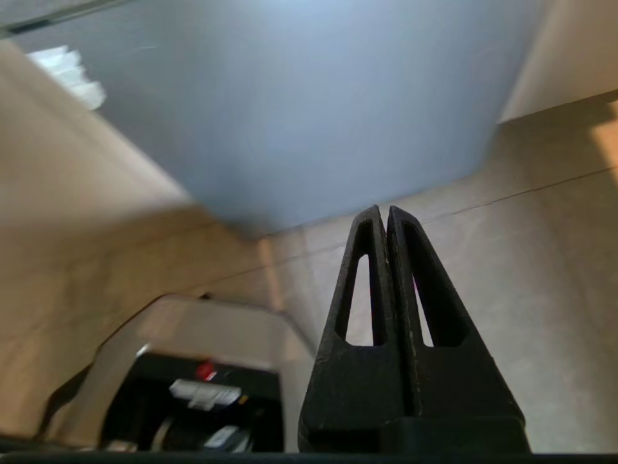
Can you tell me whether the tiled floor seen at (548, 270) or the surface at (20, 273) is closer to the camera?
The tiled floor seen at (548, 270).
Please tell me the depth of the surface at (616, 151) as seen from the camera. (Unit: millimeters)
964 mm.
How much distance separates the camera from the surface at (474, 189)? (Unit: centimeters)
100.1 cm.
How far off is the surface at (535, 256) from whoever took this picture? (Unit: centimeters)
93.0 cm.
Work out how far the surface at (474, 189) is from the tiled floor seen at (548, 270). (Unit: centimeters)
25.8 cm.
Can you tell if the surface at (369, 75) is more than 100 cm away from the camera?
No.
